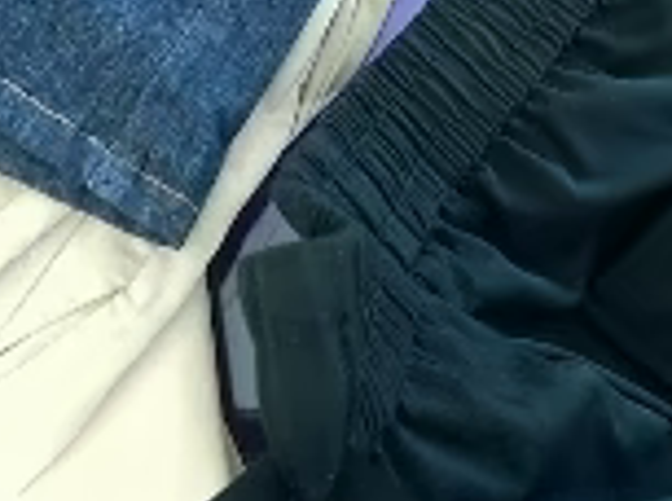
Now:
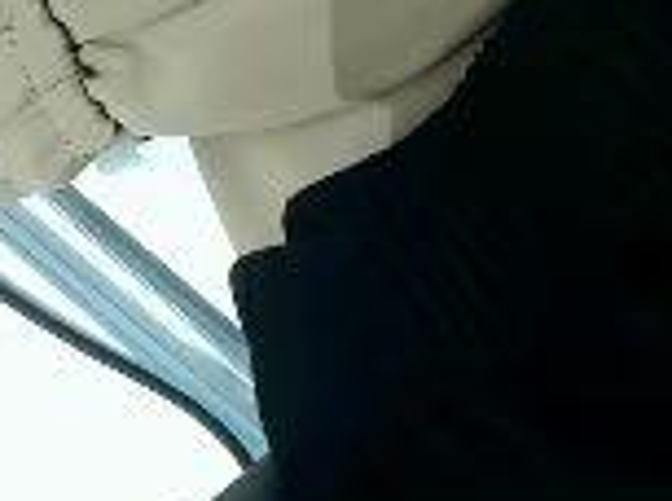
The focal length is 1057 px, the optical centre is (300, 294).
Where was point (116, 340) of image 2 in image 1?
out of view
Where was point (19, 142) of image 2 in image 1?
out of view
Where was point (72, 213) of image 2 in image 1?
out of view
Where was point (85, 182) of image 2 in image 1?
out of view
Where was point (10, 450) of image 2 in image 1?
out of view
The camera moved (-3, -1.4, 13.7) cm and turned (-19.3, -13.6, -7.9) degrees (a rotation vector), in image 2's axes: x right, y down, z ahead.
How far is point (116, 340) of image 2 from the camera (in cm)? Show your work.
Same point in image 1: out of view, so can't triangulate
Depth by eye ≈ 30.2 cm
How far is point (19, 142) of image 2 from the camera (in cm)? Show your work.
Same point in image 1: out of view, so can't triangulate
Depth by eye ≈ 26.0 cm
